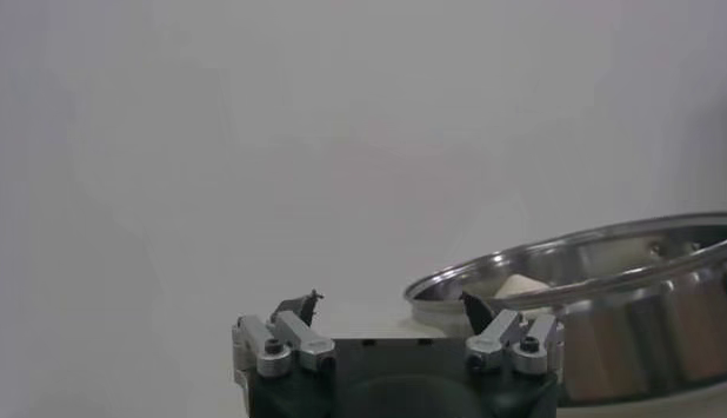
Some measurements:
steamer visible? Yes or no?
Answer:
yes
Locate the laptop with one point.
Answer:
no laptop visible
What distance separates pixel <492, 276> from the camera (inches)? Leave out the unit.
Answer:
18
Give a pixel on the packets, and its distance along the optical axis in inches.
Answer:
not in the image
